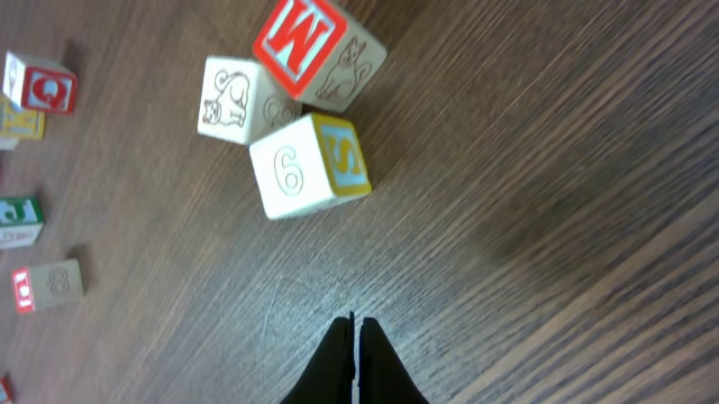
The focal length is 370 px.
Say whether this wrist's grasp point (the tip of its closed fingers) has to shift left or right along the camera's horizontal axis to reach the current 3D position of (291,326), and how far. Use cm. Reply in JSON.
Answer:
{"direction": "left", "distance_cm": 3.0}

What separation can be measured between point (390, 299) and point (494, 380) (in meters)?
0.046

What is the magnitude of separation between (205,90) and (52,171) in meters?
0.226

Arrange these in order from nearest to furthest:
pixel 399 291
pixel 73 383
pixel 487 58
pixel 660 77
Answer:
pixel 660 77 → pixel 487 58 → pixel 399 291 → pixel 73 383

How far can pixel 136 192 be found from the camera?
0.743 feet

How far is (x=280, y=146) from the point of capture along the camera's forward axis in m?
0.128

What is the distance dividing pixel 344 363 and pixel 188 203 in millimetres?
164

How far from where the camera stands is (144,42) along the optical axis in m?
0.214

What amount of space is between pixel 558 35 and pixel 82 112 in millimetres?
293

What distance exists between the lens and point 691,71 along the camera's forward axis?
9.6 cm

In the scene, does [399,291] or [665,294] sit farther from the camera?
[399,291]

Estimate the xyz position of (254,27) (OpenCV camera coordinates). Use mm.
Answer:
(-48, -82, 171)

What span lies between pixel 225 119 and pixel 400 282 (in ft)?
0.303

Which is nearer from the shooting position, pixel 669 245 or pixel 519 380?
pixel 669 245

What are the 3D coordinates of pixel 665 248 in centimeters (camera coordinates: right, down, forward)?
(8.7, 1.3, 10.1)

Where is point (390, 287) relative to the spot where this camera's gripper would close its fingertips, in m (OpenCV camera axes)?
(0.014, -0.001, 0.048)

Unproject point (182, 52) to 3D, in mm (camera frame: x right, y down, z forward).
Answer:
(-95, -81, 197)

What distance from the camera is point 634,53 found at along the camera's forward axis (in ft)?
0.334

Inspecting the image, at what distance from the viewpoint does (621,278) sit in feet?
0.348

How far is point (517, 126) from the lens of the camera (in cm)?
11.8

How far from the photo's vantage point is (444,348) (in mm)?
134

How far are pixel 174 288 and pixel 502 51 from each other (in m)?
0.206

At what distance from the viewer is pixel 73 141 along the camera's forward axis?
26.3 centimetres

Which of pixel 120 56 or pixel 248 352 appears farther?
pixel 120 56

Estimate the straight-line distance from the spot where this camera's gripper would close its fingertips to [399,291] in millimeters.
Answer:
50

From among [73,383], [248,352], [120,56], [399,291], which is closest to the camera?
[399,291]

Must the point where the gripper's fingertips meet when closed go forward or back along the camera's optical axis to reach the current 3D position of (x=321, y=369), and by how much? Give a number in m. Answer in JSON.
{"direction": "back", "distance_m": 0.029}
